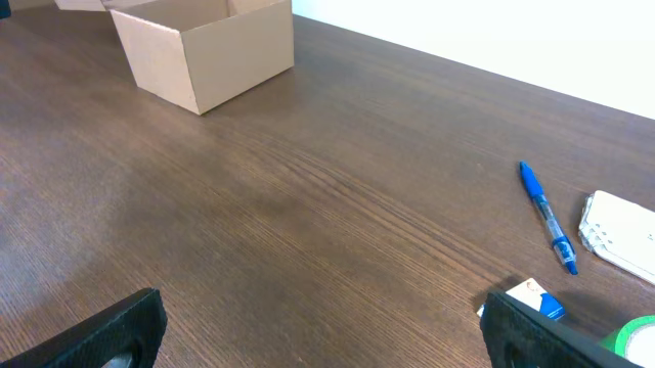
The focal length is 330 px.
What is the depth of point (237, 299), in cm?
24.7
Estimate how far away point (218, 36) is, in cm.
39.3
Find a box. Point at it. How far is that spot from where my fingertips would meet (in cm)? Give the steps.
Where the fingertips would meet: at (323, 304), depth ≈ 9.5 cm
Box: at (208, 46), depth ≈ 38.7 cm
Ahead = object depth - fingertip depth = 38.7 - 9.5 = 29.2 cm
Right of the fingertips ≈ -13.6 cm
Down from the fingertips ≈ -19.5 cm
Straight-line distance = √(ahead² + right² + down²) = √(29.2² + (-13.6)² + (-19.5)²) = 37.7 cm
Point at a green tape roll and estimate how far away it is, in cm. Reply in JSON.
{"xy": [621, 341], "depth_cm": 18.6}
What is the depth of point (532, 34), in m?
0.504
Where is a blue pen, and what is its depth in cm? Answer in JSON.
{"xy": [565, 250], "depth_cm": 28.0}
